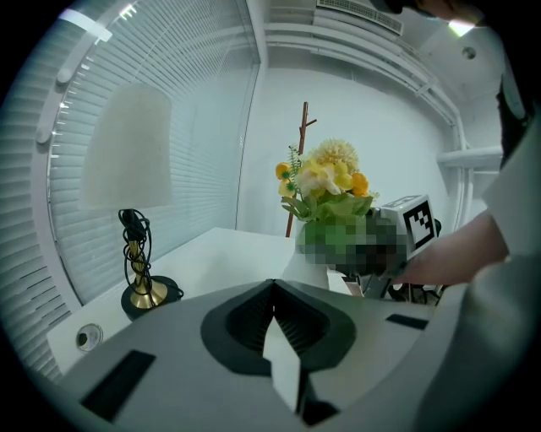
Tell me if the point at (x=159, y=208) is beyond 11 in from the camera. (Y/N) Y.
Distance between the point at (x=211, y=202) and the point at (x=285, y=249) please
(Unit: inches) Roughly 19.2 in.
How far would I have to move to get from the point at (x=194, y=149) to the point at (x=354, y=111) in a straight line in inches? Roughly 53.2 in.
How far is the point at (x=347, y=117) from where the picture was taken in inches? Roughly 34.5 in.
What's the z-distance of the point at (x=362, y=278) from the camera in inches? Roughly 6.3 in.
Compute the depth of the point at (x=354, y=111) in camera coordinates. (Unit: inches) Roughly 33.5 in.
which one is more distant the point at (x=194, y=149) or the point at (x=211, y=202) The point at (x=211, y=202).
